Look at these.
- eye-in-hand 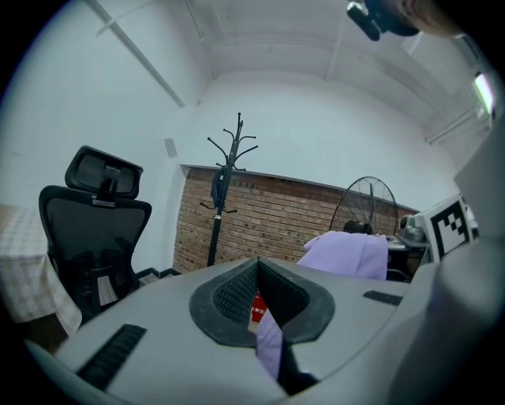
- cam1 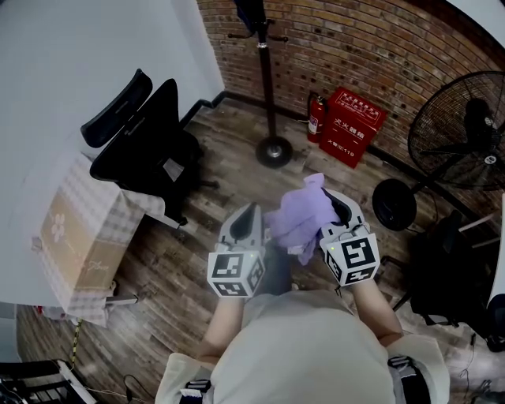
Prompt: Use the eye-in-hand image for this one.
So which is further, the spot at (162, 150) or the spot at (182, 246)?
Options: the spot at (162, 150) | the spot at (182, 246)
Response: the spot at (182, 246)

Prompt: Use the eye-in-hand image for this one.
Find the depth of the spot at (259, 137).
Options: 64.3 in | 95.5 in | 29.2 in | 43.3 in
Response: 43.3 in

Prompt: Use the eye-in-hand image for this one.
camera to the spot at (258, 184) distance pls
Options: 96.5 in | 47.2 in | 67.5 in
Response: 47.2 in

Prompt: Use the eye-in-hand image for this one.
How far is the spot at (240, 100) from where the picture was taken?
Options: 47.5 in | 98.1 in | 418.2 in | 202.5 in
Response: 47.5 in

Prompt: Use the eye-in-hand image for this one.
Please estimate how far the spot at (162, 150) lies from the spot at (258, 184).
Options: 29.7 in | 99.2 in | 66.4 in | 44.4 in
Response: 44.4 in

